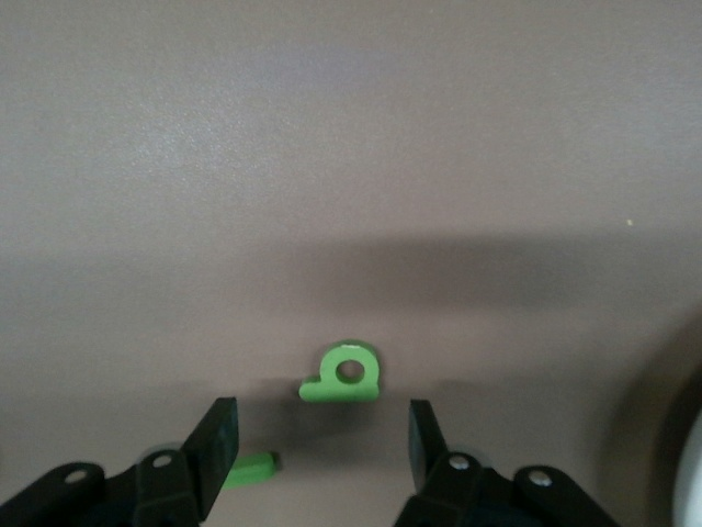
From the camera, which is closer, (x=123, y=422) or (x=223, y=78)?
(x=223, y=78)

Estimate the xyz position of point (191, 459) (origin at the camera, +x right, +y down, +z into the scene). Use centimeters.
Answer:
(-4.5, 5.4, 11.8)

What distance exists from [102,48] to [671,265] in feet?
0.785

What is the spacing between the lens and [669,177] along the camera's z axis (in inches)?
6.44

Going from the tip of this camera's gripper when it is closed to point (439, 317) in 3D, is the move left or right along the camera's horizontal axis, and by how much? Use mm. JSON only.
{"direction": "right", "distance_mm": 46}

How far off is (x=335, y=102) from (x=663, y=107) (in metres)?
0.125

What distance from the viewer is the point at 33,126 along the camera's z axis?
0.547ft

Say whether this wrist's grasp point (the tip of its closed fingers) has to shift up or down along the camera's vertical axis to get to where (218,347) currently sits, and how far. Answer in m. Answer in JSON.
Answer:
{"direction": "up", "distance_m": 0.025}

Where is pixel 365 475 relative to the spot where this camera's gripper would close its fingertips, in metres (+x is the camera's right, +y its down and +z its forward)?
(0.016, 0.032, 0.020)

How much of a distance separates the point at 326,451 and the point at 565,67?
0.182m

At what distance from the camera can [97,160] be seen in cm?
16.8

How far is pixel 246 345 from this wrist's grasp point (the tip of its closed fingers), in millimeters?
45

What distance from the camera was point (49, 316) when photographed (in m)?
0.177

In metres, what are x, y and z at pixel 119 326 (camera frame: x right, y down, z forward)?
(-0.099, 0.026, 0.177)

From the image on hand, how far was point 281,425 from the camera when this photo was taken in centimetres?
18.1

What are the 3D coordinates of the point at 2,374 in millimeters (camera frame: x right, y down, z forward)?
(-151, 47, 181)

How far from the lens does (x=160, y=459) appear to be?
0.113 meters

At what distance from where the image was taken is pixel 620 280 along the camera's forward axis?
0.556 feet

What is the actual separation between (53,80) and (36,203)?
49mm

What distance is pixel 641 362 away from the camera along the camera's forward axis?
174mm

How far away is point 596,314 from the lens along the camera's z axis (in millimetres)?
172

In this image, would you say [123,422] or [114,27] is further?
[123,422]

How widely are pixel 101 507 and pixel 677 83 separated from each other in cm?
23.0
